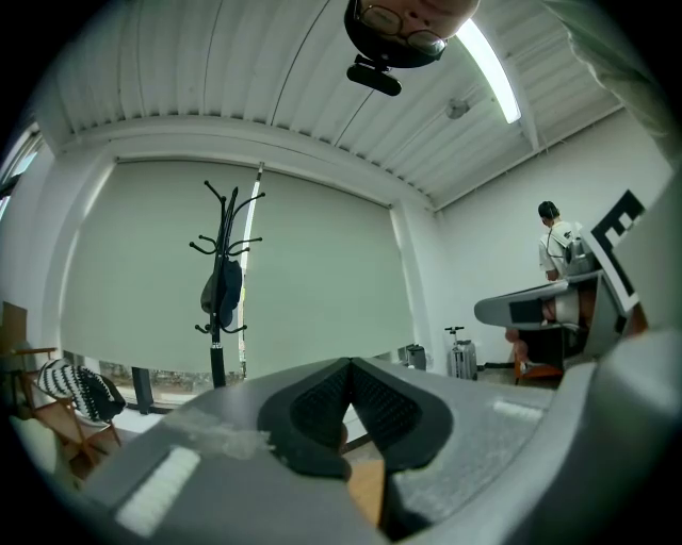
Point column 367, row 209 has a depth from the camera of 1.93 metres.
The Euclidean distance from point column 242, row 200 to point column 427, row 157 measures 2.21 metres.
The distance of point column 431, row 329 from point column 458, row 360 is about 0.53 metres.
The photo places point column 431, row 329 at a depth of 1.61 metres.
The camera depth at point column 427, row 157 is 1.67 metres.
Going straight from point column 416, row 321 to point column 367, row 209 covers 1.49 metres.
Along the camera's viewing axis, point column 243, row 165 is 1.24 metres out.
